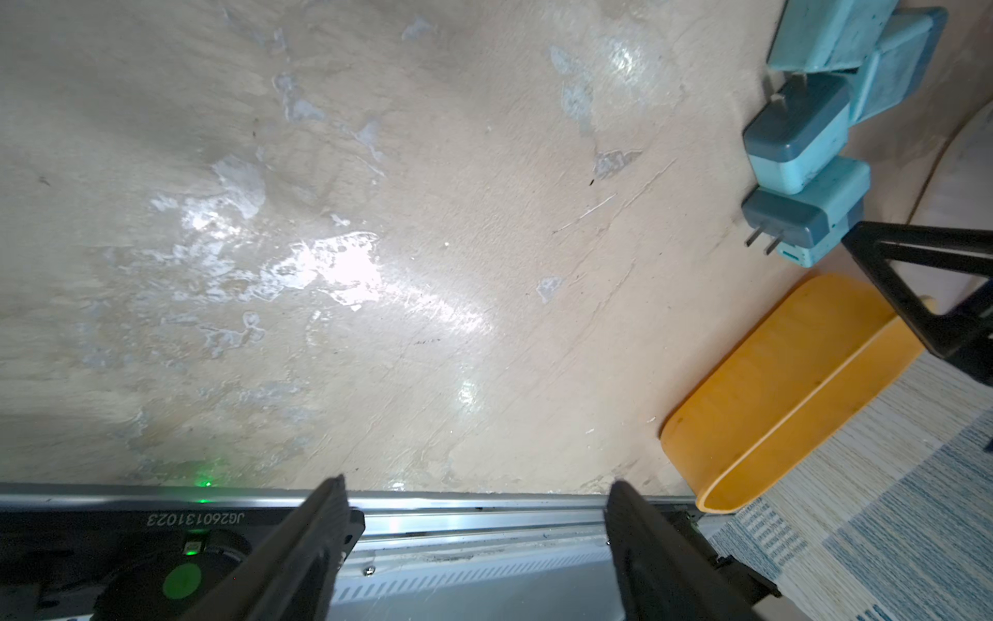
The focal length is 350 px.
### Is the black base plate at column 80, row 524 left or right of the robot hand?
Left

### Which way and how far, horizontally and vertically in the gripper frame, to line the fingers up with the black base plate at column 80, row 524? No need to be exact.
19 cm to the left; 7 cm down

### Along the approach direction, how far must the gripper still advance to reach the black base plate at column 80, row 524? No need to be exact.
4 cm

